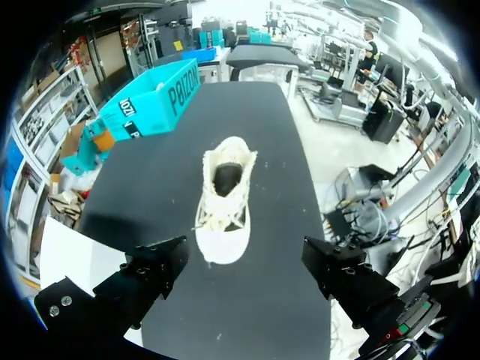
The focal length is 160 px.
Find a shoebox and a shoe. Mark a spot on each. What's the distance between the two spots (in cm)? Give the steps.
Shoebox: pixel (148, 106), depth ~ 36.0 cm
Shoe: pixel (222, 219), depth ~ 23.8 cm
Difference across the image ~ 36.9 cm
Depth difference = 36.0 - 23.8 = 12.2 cm
Straight-line distance = sqrt(difference across the image**2 + depth difference**2) = sqrt(36.9**2 + 12.2**2) = 38.9 cm
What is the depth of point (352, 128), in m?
1.72
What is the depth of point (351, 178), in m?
0.88
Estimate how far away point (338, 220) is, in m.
0.93
